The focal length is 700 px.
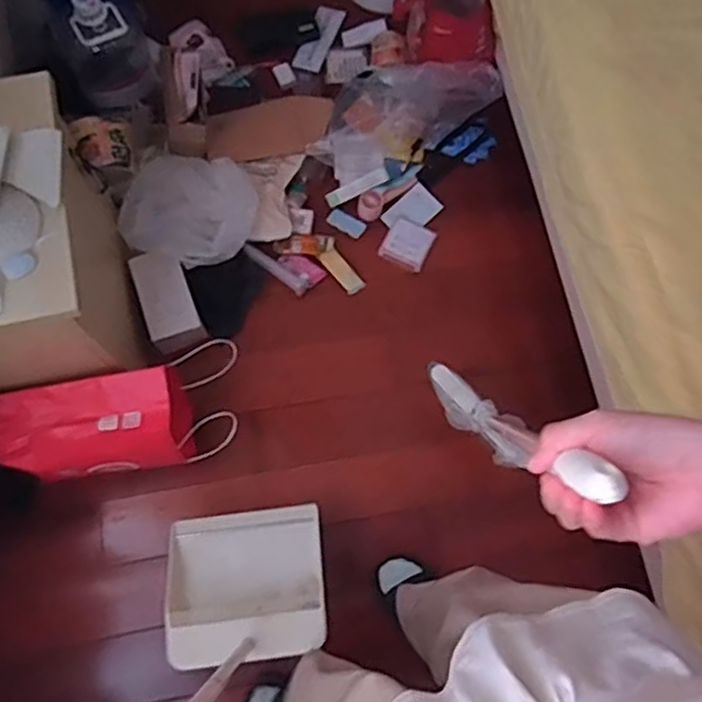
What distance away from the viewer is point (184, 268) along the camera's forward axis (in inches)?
55.20

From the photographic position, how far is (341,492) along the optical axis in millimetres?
1418

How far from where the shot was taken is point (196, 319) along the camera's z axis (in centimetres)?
139.7

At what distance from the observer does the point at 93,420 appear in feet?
3.887

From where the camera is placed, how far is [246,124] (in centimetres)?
150.7

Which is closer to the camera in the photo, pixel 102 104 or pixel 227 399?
pixel 227 399

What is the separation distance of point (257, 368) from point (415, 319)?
1.152 feet

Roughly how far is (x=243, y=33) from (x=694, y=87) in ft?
3.860

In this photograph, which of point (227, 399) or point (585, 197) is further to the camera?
point (227, 399)

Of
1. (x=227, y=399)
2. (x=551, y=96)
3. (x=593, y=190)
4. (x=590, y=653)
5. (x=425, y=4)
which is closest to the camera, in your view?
(x=590, y=653)

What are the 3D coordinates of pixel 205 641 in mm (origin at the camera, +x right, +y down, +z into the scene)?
(-221, 442, 1092)

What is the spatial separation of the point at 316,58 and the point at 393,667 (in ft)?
4.404

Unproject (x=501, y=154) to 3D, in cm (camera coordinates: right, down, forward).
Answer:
(35.1, -45.8, 159.2)

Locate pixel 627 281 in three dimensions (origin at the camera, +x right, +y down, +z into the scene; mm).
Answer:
(427, -108, 1058)

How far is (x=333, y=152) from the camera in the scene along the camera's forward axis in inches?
59.65

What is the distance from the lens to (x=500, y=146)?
1.611 m

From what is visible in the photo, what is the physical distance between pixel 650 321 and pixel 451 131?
75.8 centimetres

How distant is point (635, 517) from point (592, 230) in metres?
0.832

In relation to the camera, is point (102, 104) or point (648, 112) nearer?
point (648, 112)

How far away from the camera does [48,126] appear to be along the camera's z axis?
3.594 feet

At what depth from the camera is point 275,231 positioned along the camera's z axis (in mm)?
1475

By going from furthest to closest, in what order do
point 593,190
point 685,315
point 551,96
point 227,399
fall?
point 227,399 > point 551,96 > point 593,190 > point 685,315

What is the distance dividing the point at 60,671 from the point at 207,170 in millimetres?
1042
